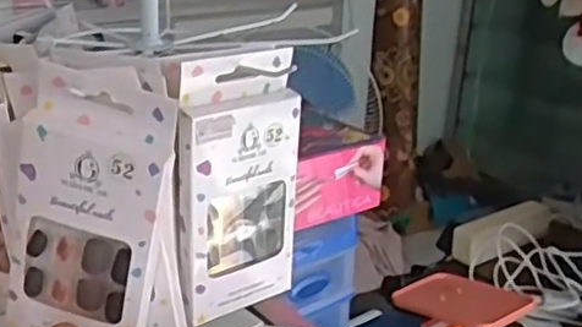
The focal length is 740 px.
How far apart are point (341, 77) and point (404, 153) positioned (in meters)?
1.07

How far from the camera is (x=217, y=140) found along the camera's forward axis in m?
0.37

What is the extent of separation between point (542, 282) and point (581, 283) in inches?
2.01

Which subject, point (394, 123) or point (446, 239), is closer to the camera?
point (446, 239)

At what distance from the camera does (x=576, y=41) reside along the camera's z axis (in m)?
1.07

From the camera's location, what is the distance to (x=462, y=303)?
92.0 cm

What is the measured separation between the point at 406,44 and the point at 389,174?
44.9 centimetres

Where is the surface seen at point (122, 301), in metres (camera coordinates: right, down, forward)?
(-0.079, 0.065, 0.347)

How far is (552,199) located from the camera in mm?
2715

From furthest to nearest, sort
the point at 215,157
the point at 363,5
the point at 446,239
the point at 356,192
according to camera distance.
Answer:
the point at 363,5, the point at 446,239, the point at 356,192, the point at 215,157

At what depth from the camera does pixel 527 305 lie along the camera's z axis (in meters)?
0.91

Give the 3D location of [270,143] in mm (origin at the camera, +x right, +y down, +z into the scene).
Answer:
(-11, -10, 389)

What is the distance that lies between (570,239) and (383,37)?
4.430 feet

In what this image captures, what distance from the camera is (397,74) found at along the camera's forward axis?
2566 millimetres

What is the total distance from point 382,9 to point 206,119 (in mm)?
2236

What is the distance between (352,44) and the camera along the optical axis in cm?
239.1

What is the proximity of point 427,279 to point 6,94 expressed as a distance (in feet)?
2.42

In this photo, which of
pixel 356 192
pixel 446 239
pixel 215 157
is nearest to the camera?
pixel 215 157

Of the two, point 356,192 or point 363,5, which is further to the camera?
point 363,5

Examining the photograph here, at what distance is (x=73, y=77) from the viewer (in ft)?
1.06

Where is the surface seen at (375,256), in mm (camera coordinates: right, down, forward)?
(266, 292, 2357)

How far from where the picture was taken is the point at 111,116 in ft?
1.09

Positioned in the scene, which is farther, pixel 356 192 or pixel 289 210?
pixel 356 192
